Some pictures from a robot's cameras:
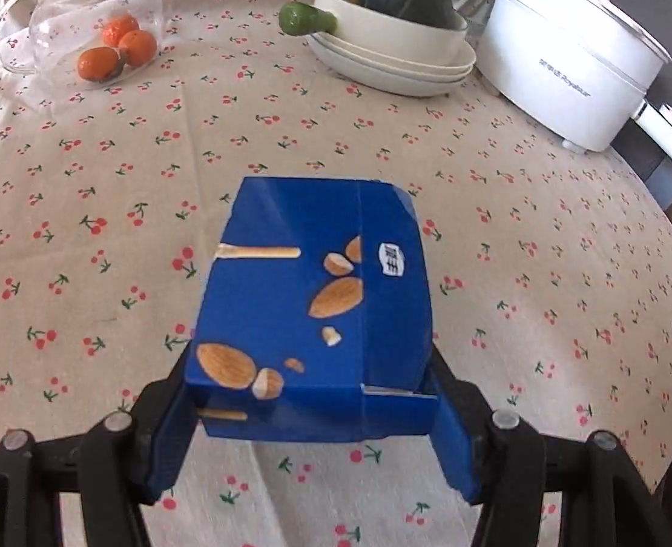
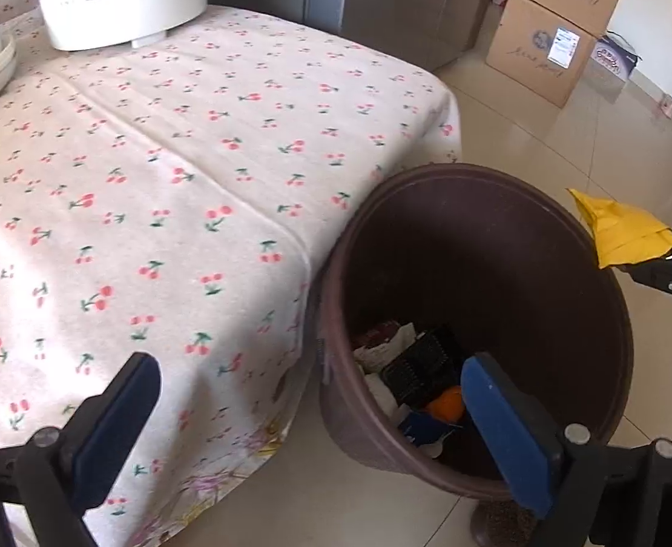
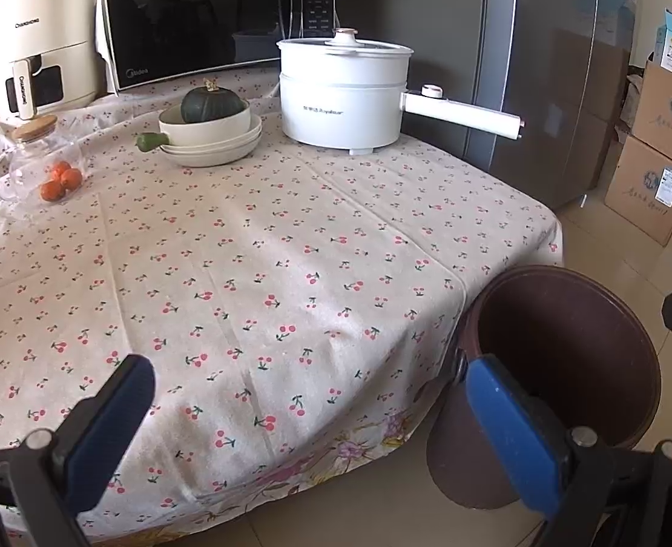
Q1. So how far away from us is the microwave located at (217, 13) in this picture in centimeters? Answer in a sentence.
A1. The camera is 52.8 cm from the microwave located at (217, 13).

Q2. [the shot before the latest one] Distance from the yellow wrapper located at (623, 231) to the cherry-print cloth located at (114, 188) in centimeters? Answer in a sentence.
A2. They're about 31.0 cm apart.

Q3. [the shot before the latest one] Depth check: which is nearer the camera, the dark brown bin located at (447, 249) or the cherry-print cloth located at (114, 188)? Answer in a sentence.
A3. I'd say the cherry-print cloth.

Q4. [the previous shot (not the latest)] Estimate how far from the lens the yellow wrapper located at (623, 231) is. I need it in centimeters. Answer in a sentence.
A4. I'd estimate 17.3 cm.

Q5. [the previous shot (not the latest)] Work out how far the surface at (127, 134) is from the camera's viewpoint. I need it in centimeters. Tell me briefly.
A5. 22.5 cm from the camera.

